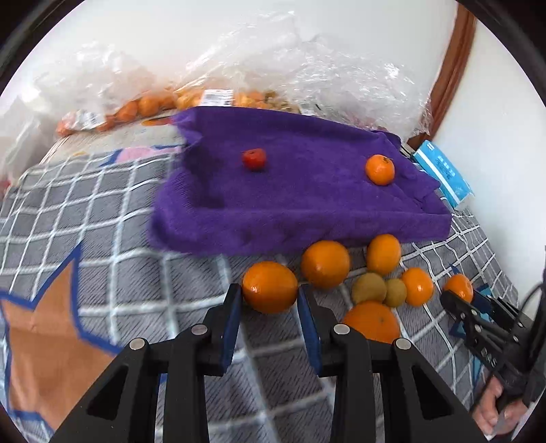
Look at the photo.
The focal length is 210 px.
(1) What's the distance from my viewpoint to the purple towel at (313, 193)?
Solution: 20.9 centimeters
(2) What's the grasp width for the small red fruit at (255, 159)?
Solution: 2.4 centimeters
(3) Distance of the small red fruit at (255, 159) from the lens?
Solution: 19.6 centimeters
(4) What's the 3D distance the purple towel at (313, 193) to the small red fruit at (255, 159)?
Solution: 6.8 centimeters
